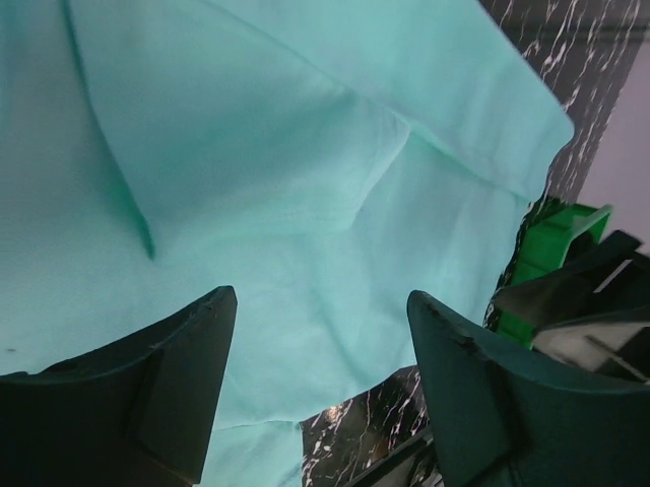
How far away from the viewer does the point at (211, 174) sit in centimeters?
17.7
How far away from the viewer does the point at (105, 141) sit in centimeters?
15.5
How far away from the viewer does the point at (597, 394) sit in centimeters?
4.5
How far away from the viewer does the point at (37, 325) sit in centimeters?
16.1
How far away from the viewer does the point at (196, 156) sit in centimeters?
17.5
